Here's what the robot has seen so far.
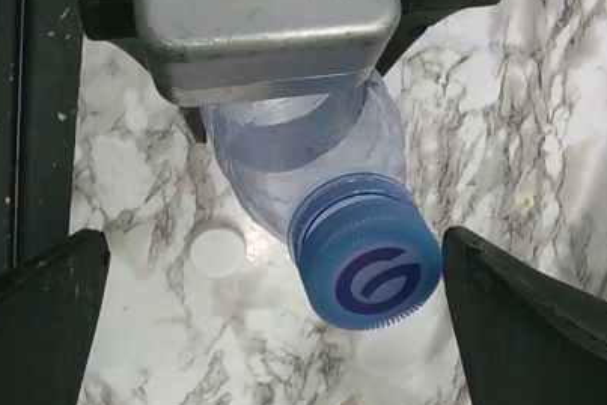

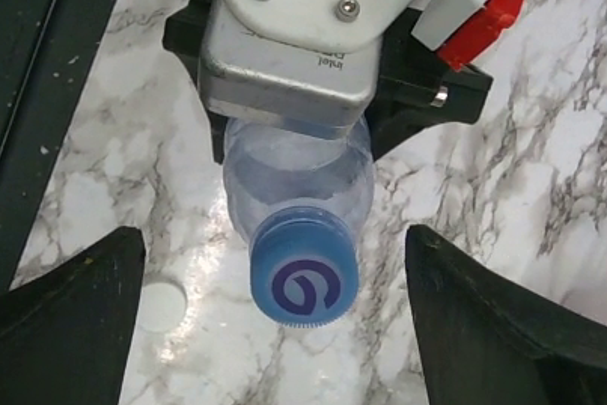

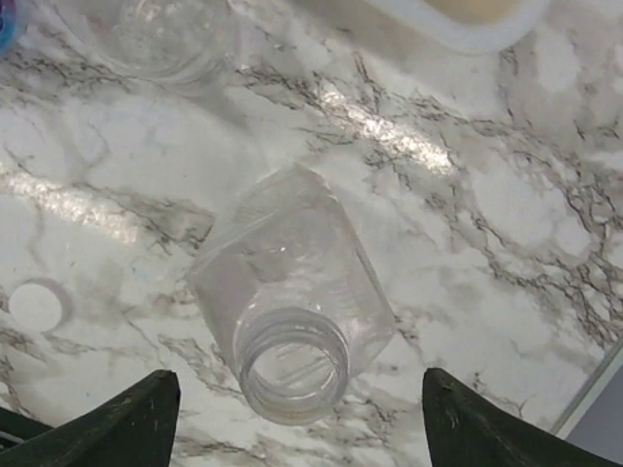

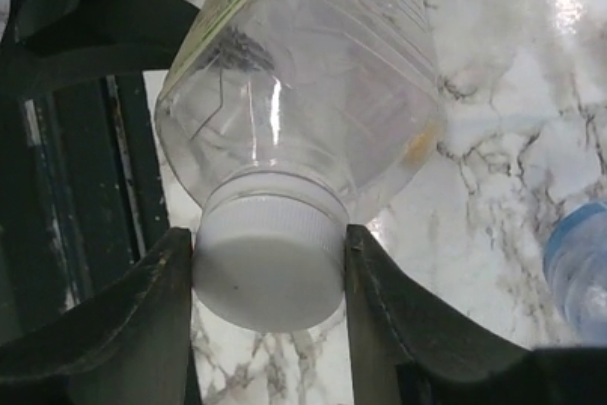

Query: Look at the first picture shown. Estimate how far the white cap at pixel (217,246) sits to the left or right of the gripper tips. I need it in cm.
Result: 4.7 cm to the left
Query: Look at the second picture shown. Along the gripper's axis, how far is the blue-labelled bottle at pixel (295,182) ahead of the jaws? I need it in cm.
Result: approximately 3.7 cm
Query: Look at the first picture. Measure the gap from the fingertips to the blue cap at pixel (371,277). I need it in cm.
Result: approximately 3.1 cm
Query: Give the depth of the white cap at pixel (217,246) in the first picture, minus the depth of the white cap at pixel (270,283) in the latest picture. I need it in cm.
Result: 26.6 cm
